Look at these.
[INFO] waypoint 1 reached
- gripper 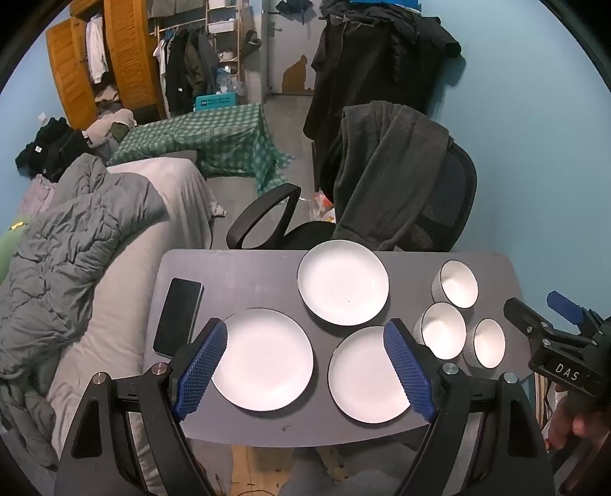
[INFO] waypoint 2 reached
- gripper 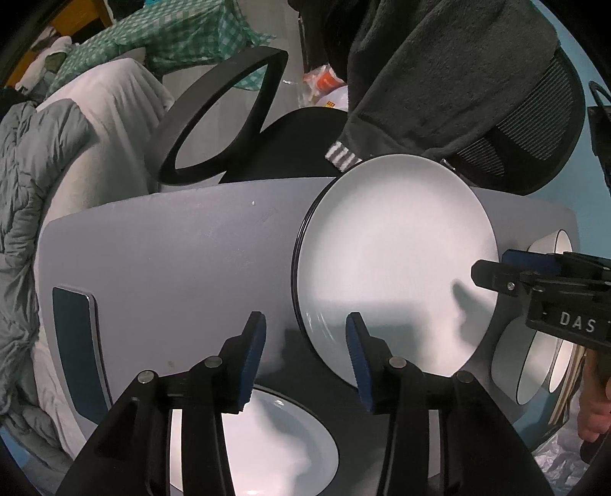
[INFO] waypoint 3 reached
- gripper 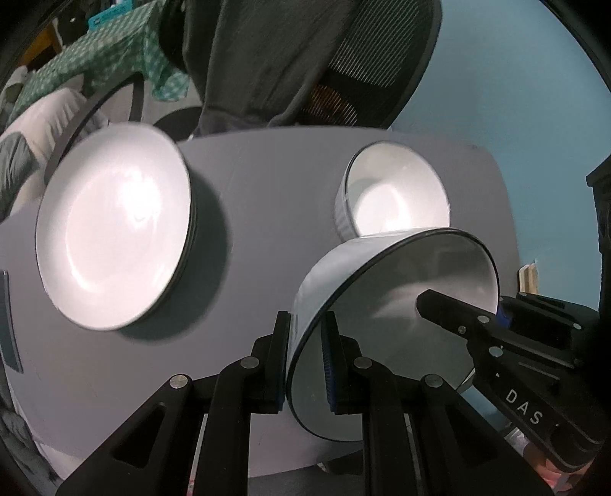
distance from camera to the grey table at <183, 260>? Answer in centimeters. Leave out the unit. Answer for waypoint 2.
15.4
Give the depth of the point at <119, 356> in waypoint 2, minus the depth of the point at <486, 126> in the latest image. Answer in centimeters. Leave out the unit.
-14.4
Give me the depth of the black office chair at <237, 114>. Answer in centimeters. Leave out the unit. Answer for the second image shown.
82.8
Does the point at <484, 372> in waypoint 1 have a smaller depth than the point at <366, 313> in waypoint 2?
No.
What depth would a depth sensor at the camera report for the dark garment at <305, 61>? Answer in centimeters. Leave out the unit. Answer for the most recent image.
25.0
